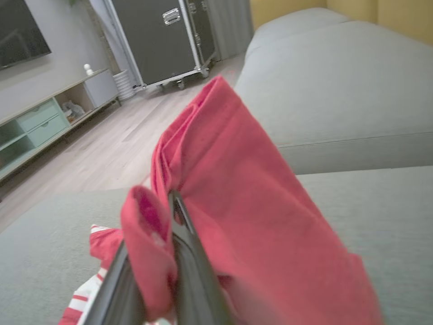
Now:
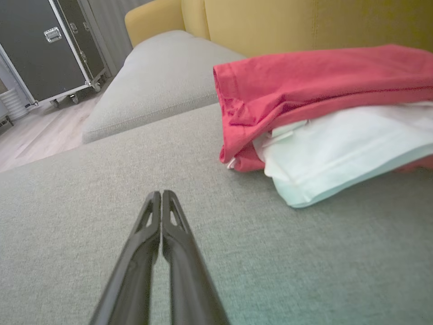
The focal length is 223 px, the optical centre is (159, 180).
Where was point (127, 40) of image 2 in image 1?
[246, 19]
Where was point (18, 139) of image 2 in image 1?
[125, 122]
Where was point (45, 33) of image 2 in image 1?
[164, 15]
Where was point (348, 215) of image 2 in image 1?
out of view
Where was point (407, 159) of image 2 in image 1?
out of view
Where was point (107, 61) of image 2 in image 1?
[219, 44]
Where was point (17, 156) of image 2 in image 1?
[124, 140]
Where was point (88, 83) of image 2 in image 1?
[198, 69]
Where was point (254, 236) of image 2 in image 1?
out of view
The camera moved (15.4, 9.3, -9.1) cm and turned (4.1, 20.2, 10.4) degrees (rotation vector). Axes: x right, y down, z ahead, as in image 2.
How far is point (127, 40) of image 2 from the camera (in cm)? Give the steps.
Same point in image 1: (246, 19)
Lens distortion: small
Corrected for the turn = (246, 19) rotated by (-4.1, -20.2, -10.4) degrees = (136, 44)
Shift in x = 136 - 127 = 9 px, too small to triangulate
Estimated depth ≈ 316.9 cm
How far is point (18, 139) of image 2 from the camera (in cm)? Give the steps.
Same point in image 1: (125, 122)
Lens distortion: small
Corrected for the turn = (125, 122) rotated by (-4.1, -20.2, -10.4) degrees = (27, 148)
Shift in x = 27 - 18 = 9 px, too small to triangulate
Estimated depth ≈ 212.0 cm
